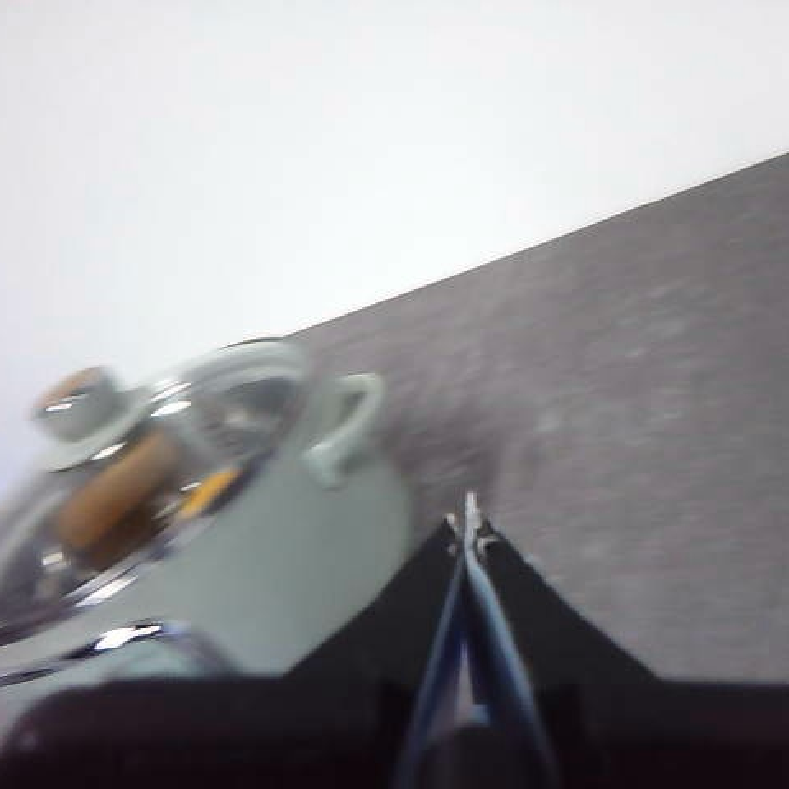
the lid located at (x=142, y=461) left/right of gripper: Left.
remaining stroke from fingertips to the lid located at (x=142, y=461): 348 mm.
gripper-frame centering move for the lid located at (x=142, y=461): Left 224 mm, down 158 mm.
